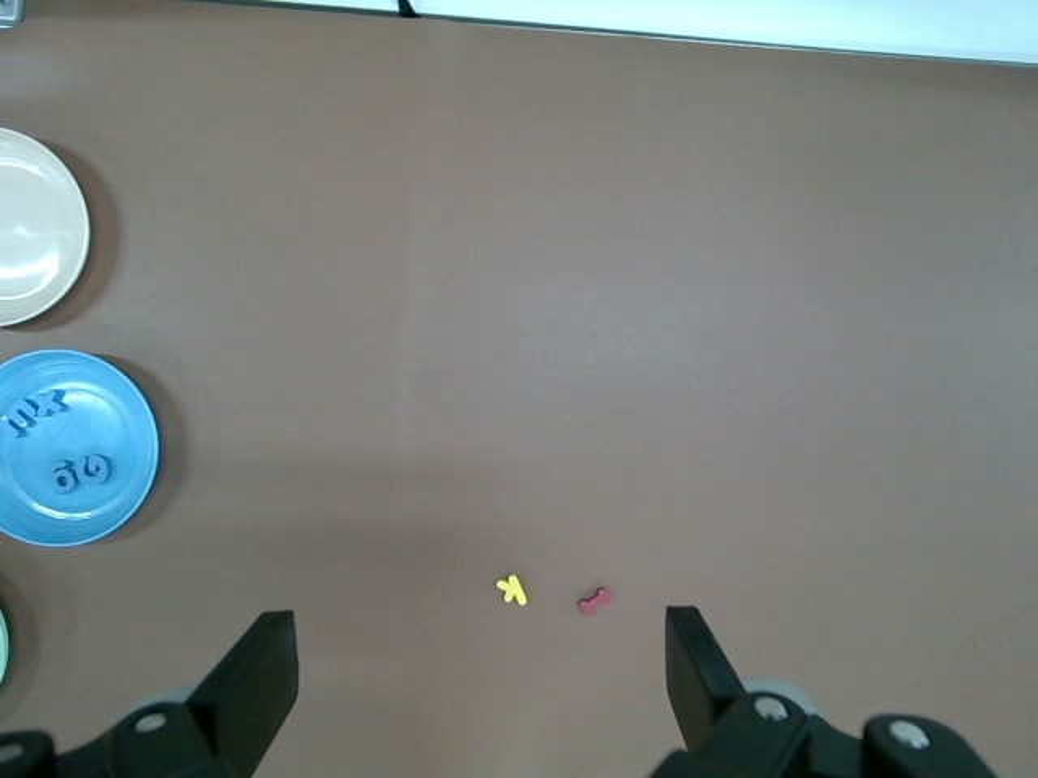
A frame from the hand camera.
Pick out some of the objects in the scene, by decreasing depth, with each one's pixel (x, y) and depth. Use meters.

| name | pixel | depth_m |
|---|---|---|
| blue plate | [80, 441] | 0.641 |
| white plate | [44, 219] | 0.635 |

